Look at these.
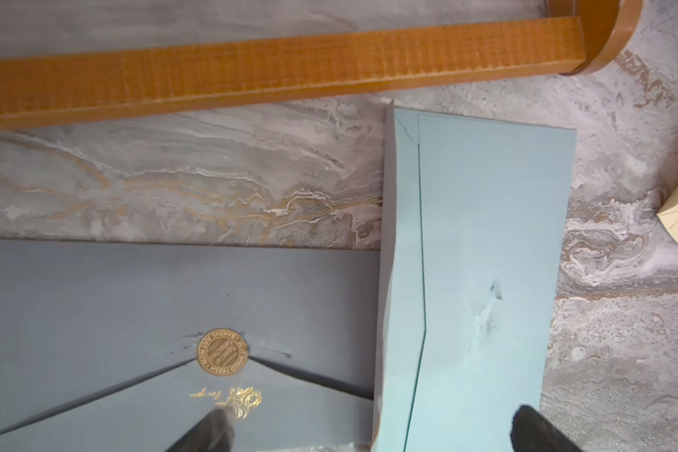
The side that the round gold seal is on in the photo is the left.
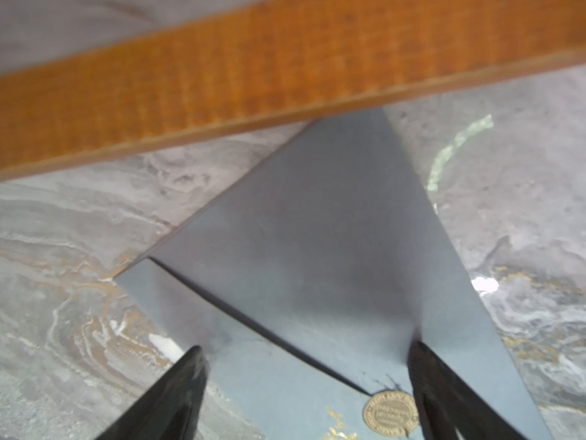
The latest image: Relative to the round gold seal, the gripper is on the left.
